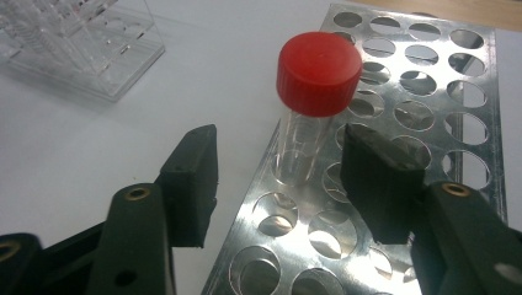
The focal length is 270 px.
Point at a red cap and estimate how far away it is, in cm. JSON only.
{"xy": [319, 66], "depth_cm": 6.4}
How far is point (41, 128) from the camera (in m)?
0.23
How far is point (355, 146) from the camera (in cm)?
8.8
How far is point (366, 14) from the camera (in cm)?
17.7
